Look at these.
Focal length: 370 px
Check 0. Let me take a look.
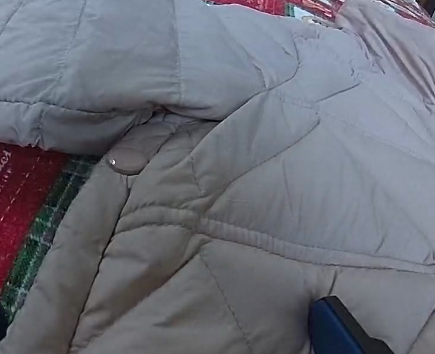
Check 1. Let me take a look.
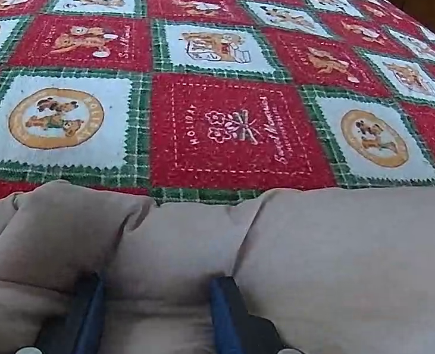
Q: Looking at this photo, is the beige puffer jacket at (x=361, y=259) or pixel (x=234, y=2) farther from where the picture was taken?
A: pixel (x=234, y=2)
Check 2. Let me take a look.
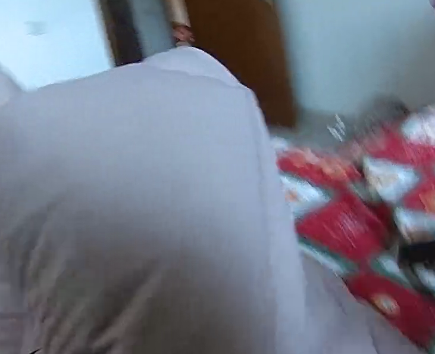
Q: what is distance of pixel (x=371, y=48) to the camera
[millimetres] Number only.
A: 1541
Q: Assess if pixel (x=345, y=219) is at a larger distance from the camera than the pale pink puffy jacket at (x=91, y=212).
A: yep
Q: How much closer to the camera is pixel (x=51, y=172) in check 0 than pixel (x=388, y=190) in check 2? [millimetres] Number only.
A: 203
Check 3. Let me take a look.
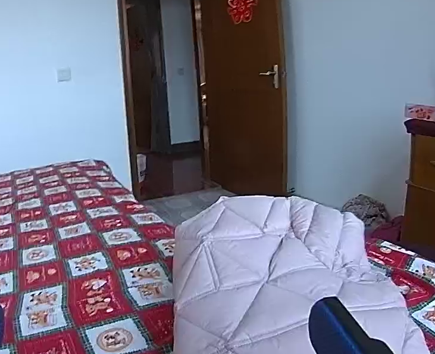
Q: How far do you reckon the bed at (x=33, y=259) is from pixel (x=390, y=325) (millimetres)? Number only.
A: 587
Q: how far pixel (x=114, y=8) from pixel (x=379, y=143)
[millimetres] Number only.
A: 1729
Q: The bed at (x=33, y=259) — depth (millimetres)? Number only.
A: 595
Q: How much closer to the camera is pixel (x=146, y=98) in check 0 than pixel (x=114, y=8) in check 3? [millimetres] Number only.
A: 1920
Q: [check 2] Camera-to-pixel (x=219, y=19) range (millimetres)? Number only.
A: 2135
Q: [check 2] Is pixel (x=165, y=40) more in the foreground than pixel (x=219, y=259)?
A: nope
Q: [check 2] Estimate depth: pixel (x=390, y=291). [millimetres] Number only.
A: 231
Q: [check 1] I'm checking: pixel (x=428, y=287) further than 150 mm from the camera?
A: nope
